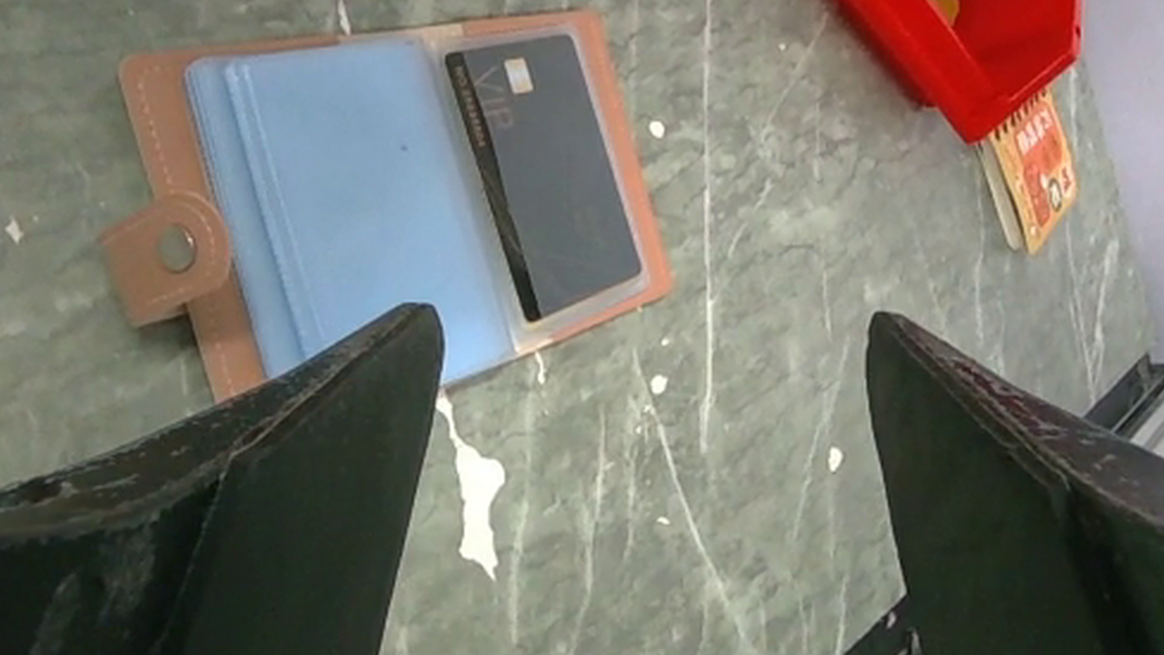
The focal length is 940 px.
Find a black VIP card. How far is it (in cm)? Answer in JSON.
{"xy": [522, 89], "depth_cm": 29.8}
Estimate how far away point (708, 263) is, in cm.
36.1
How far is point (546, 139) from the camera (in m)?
0.30
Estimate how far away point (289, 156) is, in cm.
23.8
